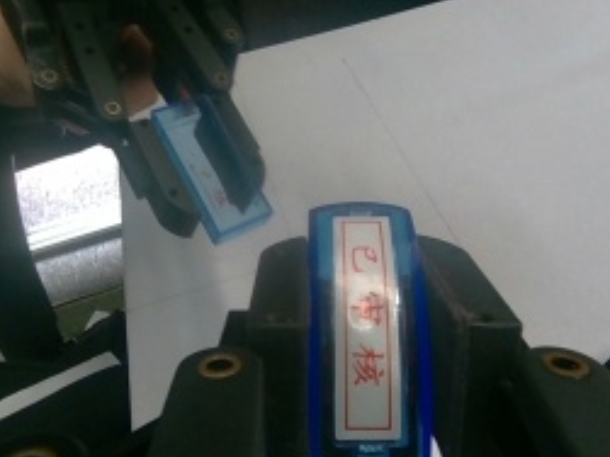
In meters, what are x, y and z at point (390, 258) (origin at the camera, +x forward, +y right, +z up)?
(0.088, 0.014, -0.005)

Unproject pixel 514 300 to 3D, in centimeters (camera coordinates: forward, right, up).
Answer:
(27.9, 11.2, -3.8)

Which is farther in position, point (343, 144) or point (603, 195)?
point (343, 144)

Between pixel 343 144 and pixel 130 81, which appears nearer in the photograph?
pixel 130 81

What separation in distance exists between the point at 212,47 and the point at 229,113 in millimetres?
30

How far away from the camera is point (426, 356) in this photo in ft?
0.275

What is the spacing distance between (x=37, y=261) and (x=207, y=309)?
3.864 ft

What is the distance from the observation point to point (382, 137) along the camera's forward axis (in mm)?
383

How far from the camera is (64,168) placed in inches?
60.70

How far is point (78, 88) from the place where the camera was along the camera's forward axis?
18.9 centimetres

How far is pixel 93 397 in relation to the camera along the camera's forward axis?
1.014ft

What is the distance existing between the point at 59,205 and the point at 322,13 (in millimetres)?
855

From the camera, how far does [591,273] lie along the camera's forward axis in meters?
0.284

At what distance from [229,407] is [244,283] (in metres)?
0.256

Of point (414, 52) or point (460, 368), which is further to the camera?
point (414, 52)

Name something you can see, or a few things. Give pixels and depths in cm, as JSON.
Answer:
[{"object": "blue stamp", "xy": [365, 331], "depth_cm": 8.3}]

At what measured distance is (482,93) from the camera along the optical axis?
0.398m

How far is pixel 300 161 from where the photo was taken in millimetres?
380
